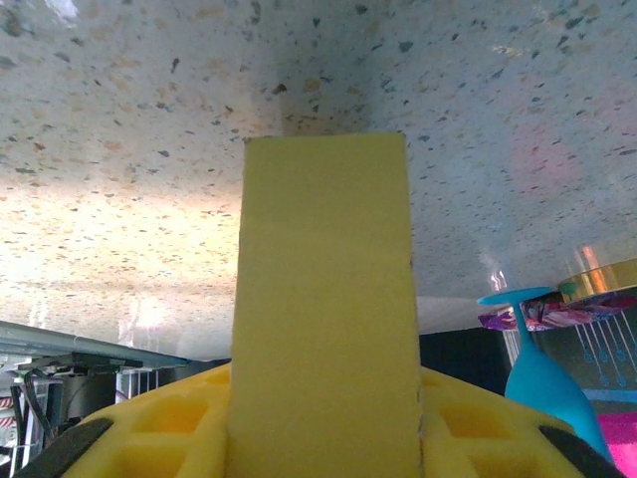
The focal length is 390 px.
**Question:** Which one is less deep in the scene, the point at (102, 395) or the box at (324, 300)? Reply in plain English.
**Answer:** Of the point at (102, 395) and the box at (324, 300), the camera is closer to the box at (324, 300).

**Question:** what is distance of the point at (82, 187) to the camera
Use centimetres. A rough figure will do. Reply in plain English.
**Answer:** Measured from the camera, the point at (82, 187) is 11 cm away.

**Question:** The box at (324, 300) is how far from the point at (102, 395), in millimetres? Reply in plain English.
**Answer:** Between the point at (102, 395) and the box at (324, 300), the distance is 544 mm.

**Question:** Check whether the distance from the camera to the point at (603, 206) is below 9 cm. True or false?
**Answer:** false

